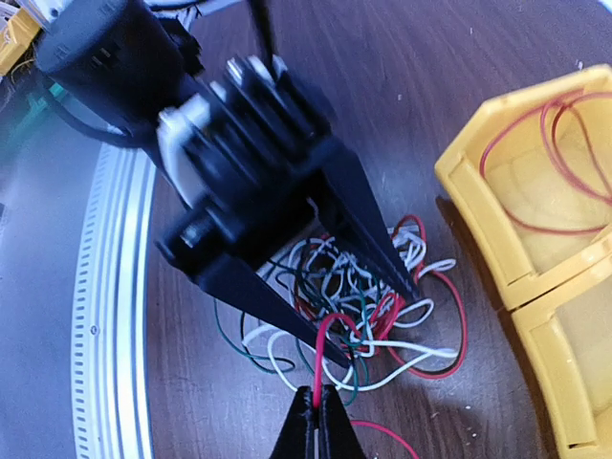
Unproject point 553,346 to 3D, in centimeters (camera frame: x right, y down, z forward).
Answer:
(14.7, 7.3, 15.0)

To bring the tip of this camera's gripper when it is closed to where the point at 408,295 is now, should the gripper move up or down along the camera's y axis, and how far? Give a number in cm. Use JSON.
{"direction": "up", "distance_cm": 2.0}

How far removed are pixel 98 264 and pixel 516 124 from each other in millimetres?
437

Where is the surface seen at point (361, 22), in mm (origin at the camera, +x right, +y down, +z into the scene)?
(67, -267, 363)

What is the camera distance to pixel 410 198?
0.844ft

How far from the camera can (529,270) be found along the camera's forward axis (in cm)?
16.8

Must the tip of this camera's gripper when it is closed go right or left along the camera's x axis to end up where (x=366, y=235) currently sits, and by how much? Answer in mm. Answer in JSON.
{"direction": "right", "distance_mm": 23}

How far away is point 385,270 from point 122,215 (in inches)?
12.84

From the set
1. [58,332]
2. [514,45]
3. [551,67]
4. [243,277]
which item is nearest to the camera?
[243,277]

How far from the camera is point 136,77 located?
0.117 m

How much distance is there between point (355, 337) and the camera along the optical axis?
211mm

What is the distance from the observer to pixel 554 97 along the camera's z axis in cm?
17.3

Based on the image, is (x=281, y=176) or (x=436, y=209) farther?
(x=436, y=209)

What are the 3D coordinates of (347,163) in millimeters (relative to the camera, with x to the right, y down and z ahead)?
(17, -28, 143)

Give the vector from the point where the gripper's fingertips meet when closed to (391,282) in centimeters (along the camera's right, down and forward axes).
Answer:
(3.8, -2.7, 6.4)

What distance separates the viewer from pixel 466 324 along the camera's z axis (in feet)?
0.684

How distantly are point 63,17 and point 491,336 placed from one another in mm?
317

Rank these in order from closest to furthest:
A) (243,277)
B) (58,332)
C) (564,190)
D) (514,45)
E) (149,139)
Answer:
(243,277) < (149,139) < (564,190) < (514,45) < (58,332)

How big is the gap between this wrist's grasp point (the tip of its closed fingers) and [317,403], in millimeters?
8

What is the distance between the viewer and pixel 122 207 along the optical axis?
1.146 feet

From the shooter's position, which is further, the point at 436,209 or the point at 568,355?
the point at 436,209

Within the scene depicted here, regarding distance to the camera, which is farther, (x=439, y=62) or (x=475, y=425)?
(x=439, y=62)

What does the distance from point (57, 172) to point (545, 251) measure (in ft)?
2.218

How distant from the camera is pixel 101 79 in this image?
0.107 metres

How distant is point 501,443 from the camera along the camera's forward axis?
0.547ft

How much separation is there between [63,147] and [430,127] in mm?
602

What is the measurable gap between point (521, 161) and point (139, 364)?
1.309 ft
